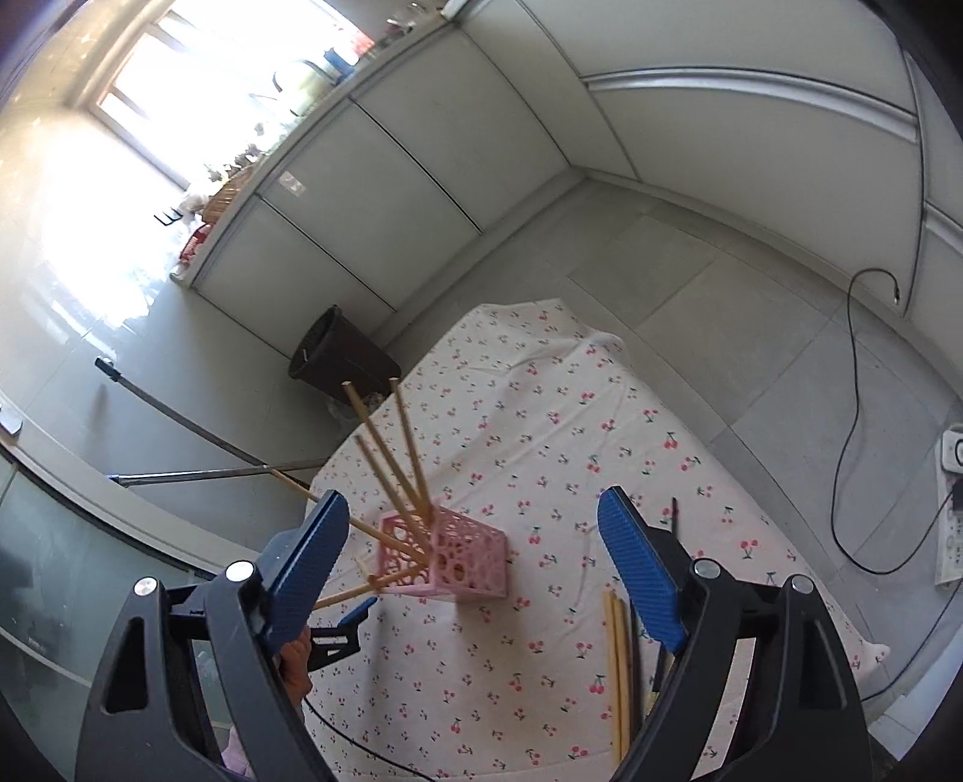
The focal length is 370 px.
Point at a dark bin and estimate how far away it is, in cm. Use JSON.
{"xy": [337, 355], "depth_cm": 100.2}
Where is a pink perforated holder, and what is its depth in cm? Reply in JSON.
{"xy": [449, 557], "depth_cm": 27.7}
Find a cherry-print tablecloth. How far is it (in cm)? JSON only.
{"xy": [542, 421], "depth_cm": 39.8}
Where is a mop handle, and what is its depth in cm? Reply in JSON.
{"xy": [201, 432], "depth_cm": 63.7}
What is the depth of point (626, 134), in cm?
65.9
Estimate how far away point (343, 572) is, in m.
0.47
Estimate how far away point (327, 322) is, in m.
1.15
